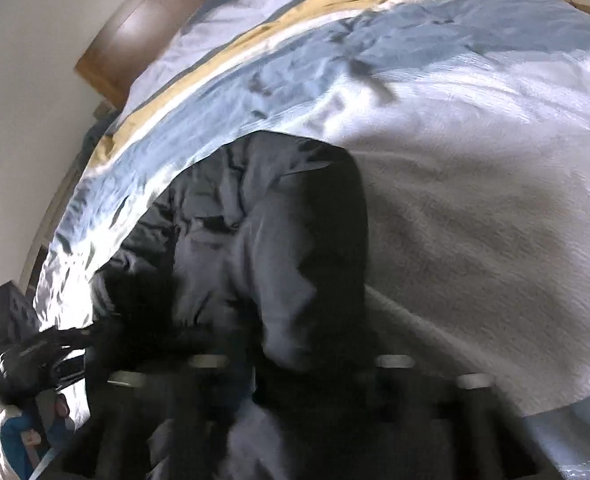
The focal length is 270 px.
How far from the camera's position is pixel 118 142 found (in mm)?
885

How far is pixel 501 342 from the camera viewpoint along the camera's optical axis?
10.1 centimetres

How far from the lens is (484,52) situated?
19.9cm

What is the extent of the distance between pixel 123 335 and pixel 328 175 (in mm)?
192

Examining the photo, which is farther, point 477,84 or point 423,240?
point 477,84

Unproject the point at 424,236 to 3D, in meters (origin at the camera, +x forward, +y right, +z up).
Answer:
(0.152, 0.078, 0.002)

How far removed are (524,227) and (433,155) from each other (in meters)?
0.086

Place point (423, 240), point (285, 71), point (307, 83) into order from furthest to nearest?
1. point (285, 71)
2. point (307, 83)
3. point (423, 240)

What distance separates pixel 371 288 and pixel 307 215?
0.064 m

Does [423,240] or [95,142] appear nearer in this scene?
[423,240]

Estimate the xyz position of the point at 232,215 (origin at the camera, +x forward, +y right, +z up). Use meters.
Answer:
(0.204, -0.047, 0.018)

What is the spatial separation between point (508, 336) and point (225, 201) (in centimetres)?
21.2

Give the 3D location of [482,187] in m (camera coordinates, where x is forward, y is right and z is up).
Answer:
(0.144, 0.121, 0.034)

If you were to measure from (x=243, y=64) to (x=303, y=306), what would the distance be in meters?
0.590

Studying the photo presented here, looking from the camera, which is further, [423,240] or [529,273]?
[423,240]

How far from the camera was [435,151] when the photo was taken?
176 mm

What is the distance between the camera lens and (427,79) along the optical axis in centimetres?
21.9

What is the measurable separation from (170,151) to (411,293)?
0.467m

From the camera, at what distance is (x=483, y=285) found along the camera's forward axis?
0.120m

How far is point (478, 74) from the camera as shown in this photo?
188 mm

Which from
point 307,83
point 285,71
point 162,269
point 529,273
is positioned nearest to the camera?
point 529,273

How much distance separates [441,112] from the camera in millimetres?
190

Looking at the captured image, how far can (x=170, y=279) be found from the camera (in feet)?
0.720
